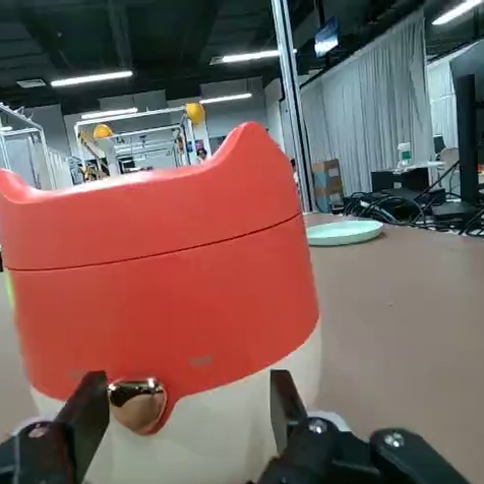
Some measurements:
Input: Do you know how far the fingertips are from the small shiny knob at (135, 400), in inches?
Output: 1.0 inches
